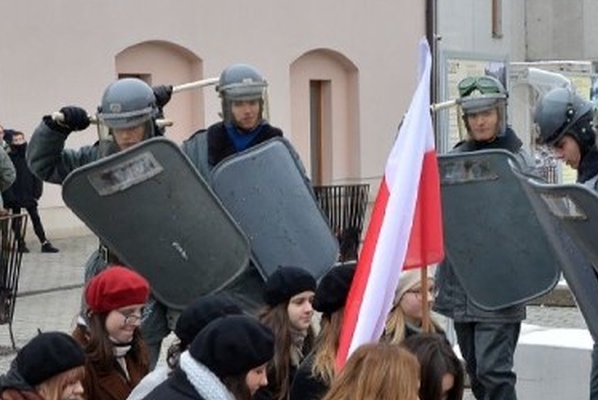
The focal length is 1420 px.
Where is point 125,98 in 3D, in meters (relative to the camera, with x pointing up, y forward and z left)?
(0.39, 5.51, 0.67)

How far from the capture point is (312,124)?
2327cm

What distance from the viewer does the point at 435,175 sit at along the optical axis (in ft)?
15.2

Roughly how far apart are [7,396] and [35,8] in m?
13.5

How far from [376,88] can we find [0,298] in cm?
1501

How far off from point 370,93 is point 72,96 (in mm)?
7368

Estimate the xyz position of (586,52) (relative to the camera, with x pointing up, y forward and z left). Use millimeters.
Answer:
(3082, 29969, -5989)

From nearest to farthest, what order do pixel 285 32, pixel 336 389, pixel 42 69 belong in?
pixel 336 389 < pixel 42 69 < pixel 285 32

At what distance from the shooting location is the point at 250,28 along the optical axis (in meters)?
20.6

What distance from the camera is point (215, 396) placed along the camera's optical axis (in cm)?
373

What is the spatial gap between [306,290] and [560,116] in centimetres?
119

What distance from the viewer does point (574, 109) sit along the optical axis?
5.41 m

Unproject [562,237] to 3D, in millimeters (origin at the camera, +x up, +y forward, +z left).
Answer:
(-129, 4883, -900)

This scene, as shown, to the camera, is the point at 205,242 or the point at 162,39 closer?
the point at 205,242

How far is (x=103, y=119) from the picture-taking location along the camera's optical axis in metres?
5.55

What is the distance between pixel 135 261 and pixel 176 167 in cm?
42

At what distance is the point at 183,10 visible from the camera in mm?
19240

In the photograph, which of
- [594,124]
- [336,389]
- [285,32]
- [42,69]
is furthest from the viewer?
[285,32]

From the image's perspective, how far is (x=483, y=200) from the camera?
587cm

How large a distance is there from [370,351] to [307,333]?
5.74 feet

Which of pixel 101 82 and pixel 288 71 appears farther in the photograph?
pixel 288 71

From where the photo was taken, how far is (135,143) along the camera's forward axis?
5538 millimetres

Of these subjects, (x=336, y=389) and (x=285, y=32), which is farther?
(x=285, y=32)
